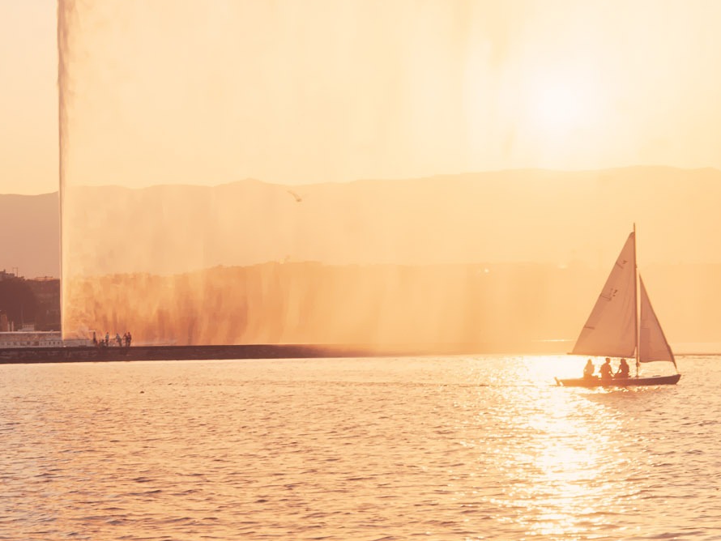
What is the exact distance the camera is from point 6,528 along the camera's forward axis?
129 ft

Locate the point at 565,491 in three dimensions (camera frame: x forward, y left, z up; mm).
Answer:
(49281, -7157, -7737)

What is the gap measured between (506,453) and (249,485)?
18.6 m

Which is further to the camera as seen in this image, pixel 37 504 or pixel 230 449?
pixel 230 449

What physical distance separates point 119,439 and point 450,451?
18.8 metres

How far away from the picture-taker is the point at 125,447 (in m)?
68.9

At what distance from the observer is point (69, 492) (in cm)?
4862

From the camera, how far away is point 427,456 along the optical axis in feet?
207

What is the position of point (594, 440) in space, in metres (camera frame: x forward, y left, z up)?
(74.06, -12.29, -8.98)

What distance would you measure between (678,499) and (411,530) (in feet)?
39.0

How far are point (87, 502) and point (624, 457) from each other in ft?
89.5

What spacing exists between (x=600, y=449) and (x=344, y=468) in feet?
55.6

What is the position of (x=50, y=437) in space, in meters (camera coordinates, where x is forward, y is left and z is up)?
(74.98, 16.71, -9.03)

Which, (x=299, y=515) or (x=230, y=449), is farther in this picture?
(x=230, y=449)

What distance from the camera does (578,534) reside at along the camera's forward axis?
3767 cm

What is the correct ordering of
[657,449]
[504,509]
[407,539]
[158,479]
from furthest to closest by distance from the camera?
[657,449] → [158,479] → [504,509] → [407,539]

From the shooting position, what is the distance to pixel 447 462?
5993cm

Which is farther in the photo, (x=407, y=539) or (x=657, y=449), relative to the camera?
(x=657, y=449)

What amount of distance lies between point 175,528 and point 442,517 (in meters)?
7.92

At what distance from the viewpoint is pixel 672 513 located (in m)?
42.1

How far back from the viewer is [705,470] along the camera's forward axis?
56743 millimetres

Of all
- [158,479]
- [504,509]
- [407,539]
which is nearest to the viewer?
[407,539]

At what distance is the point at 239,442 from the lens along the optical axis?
71.7m
